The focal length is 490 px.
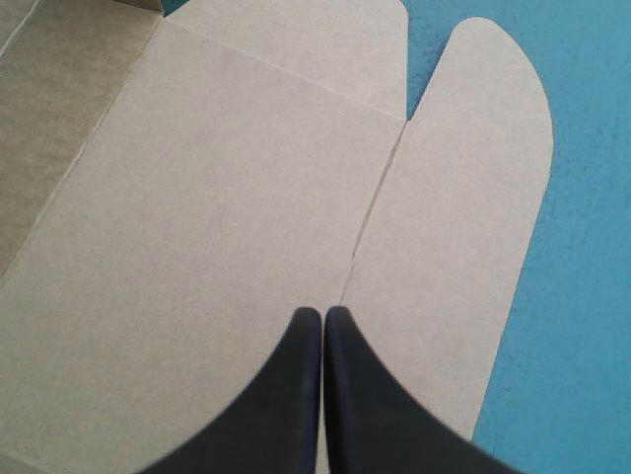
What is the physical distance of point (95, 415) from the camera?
0.883ft

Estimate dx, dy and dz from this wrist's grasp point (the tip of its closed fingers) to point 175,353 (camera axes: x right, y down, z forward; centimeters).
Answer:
(-8.1, 4.8, 16.0)

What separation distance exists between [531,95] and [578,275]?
0.425ft

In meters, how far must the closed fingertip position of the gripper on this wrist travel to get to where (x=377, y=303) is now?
0.182

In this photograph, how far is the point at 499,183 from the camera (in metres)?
0.328

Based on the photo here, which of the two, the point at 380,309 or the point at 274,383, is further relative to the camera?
the point at 380,309

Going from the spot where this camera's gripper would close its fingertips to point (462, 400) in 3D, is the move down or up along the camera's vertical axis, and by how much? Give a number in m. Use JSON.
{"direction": "down", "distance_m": 0.076}

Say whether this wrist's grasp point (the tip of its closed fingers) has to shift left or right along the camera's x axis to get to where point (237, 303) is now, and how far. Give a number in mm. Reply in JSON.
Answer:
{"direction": "left", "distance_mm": 48}

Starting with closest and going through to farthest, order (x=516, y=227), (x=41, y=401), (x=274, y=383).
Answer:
(x=274, y=383) → (x=41, y=401) → (x=516, y=227)

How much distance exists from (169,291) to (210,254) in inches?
1.29

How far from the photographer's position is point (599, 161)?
0.336m

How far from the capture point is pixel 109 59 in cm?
34.0

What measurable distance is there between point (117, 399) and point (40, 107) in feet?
0.641

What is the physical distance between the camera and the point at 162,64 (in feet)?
1.121

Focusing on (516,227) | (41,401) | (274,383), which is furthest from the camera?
(516,227)

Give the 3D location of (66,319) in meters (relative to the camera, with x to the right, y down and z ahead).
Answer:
(-0.143, 0.061, 0.284)

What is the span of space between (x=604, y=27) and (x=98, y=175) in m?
0.380

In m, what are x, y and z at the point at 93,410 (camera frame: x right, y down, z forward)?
(-0.121, 0.108, 0.270)

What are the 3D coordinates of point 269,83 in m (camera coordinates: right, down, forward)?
(-0.032, -0.092, 0.343)

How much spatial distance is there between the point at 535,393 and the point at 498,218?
0.352ft

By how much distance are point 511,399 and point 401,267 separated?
9.8 cm

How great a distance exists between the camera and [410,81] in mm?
349

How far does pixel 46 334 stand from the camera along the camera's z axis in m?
0.281

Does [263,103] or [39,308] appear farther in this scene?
[263,103]

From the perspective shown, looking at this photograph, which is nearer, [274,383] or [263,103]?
[274,383]

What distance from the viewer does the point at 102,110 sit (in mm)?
328

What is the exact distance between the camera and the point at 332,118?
1.107 ft
